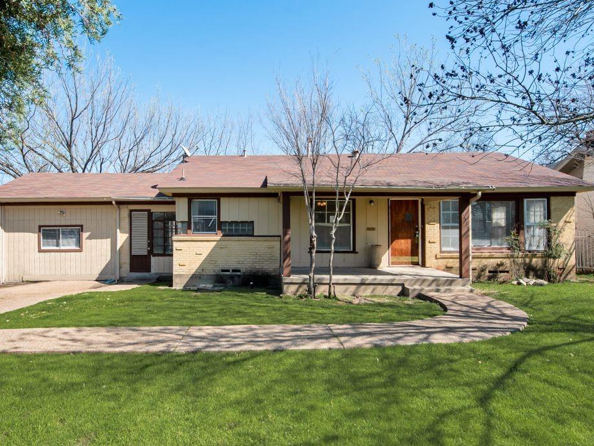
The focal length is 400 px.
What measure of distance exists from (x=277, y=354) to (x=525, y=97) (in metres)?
4.69

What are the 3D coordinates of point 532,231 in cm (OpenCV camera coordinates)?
(741, 28, 1274)

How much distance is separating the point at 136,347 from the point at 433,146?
519 cm

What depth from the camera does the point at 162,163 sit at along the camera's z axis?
27.0m

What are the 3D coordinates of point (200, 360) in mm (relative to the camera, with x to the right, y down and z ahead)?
(-1220, 1724, 5003)

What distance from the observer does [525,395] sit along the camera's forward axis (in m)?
3.91

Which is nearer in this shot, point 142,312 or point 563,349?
point 563,349

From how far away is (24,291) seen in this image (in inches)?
465

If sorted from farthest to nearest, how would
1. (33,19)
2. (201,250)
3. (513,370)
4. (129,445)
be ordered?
(201,250) → (33,19) → (513,370) → (129,445)

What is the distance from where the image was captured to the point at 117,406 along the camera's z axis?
3702 mm

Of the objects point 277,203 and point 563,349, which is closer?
point 563,349

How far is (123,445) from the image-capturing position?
3099 millimetres

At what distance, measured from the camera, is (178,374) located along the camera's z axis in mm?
4508

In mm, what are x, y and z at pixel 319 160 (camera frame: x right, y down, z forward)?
(723, -1989, 12737)

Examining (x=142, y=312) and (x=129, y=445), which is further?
(x=142, y=312)

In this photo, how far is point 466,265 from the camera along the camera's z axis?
1064 centimetres

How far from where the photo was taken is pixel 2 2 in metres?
7.61

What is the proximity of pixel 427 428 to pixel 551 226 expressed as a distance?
11419 millimetres

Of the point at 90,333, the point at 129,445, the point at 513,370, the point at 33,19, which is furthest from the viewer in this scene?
the point at 33,19

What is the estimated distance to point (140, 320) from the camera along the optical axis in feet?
24.3

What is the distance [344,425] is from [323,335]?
2.78 meters

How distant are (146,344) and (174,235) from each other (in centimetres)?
746

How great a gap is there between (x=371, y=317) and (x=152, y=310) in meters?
4.56
